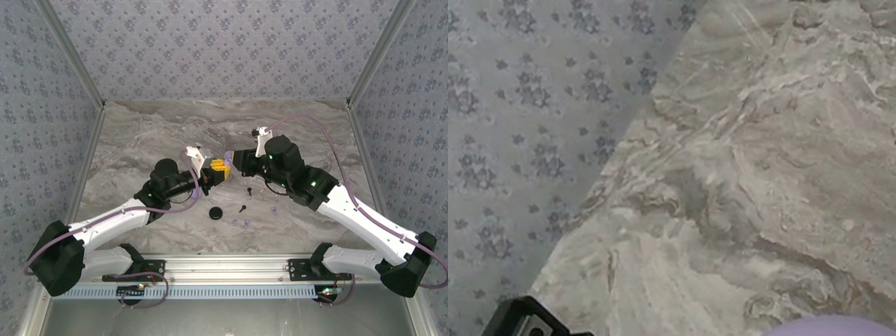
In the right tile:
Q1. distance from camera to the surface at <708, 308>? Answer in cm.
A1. Its depth is about 52 centimetres.

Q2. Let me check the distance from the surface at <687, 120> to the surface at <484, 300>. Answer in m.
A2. Roughly 0.31 metres.

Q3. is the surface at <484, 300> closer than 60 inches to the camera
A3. Yep.

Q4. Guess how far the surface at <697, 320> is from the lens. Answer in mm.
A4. Roughly 519 millimetres from the viewpoint.

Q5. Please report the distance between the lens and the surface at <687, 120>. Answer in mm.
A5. It's roughly 696 millimetres from the lens.

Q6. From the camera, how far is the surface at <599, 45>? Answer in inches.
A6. 32 inches from the camera.

